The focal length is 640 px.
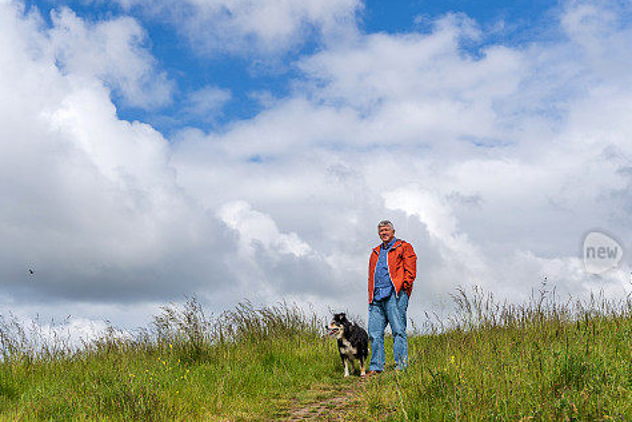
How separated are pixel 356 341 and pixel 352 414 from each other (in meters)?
3.99

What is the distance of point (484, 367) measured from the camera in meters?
7.26

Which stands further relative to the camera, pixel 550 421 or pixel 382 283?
pixel 382 283

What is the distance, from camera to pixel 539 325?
32.4ft

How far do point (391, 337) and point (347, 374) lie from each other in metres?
1.45

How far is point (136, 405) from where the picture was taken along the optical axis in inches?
315

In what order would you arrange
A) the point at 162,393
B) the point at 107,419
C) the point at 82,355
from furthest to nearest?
the point at 82,355, the point at 162,393, the point at 107,419

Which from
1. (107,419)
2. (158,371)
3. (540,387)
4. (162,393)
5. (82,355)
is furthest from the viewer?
(82,355)

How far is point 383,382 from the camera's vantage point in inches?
371

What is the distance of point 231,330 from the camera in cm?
1561

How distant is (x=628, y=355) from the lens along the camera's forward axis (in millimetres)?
6715

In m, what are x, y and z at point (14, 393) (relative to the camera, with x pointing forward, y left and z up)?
(10.00, 4.70, -2.87)

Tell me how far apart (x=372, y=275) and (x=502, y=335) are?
313 centimetres

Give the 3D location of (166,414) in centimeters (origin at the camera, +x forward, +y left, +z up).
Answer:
(803, 190, -260)

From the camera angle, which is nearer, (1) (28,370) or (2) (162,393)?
(2) (162,393)

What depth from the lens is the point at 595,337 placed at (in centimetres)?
775

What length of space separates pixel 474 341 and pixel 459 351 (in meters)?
0.50

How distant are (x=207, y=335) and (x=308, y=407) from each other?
16.5ft

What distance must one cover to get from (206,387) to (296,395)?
190 centimetres

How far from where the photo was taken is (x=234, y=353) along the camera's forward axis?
44.1 feet

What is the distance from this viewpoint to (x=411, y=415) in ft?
22.7

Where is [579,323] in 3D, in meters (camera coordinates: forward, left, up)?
(9.07, -3.87, -1.66)

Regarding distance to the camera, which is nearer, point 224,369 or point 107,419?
point 107,419
